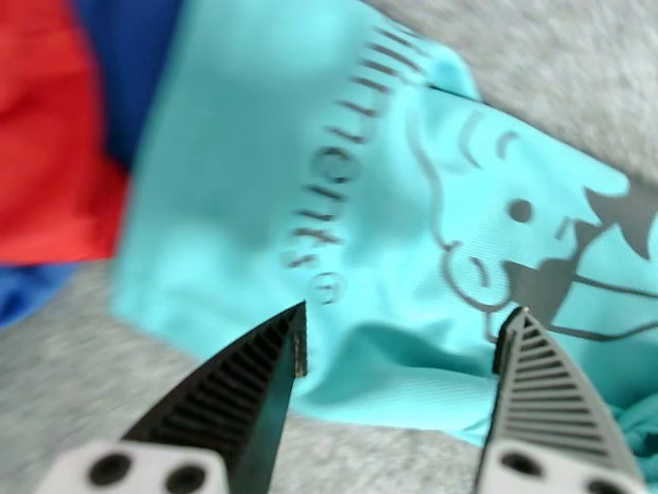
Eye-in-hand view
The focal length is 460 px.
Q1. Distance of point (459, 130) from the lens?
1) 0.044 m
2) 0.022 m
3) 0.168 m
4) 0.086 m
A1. 3)

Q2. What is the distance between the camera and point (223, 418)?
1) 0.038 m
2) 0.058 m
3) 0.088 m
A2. 3)

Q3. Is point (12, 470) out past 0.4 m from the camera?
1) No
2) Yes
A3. 1)

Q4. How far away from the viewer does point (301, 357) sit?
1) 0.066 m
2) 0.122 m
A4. 2)

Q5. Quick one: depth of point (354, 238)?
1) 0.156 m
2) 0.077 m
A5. 1)

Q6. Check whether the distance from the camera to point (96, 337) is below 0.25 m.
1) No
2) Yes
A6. 2)

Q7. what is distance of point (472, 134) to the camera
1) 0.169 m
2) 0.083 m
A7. 1)

